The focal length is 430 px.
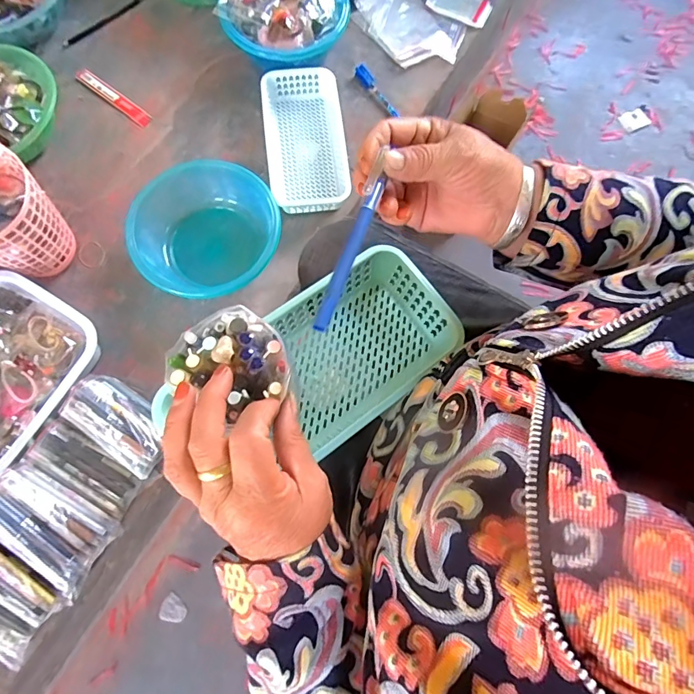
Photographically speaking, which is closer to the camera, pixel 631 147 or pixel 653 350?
pixel 653 350

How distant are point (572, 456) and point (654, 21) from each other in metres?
1.546

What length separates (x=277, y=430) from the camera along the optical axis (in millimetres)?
266

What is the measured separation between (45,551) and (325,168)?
0.705m

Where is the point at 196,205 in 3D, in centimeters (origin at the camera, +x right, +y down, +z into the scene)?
(-25.0, -23.7, 72.5)

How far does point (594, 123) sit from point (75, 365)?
1212 mm

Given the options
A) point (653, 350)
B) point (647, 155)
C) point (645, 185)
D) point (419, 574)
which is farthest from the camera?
point (647, 155)

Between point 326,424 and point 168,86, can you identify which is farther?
point 168,86

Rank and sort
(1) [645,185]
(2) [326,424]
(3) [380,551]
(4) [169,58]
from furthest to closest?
(4) [169,58], (2) [326,424], (1) [645,185], (3) [380,551]

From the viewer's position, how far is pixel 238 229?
75.4cm

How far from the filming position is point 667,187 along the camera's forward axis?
319 mm

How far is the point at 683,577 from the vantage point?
12.7 cm

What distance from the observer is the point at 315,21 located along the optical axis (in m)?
0.763

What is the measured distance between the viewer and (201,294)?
64.1cm

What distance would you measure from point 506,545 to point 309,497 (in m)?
0.117

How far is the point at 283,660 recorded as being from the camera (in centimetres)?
24.8

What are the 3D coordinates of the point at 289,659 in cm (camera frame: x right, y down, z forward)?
(-3.3, 17.8, 24.7)

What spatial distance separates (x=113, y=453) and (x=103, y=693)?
461 mm

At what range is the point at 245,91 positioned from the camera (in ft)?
2.647

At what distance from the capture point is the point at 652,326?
0.519 feet

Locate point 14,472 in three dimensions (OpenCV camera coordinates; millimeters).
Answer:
(-425, 161, 555)

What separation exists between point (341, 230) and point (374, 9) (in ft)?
2.307

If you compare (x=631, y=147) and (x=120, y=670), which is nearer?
(x=120, y=670)
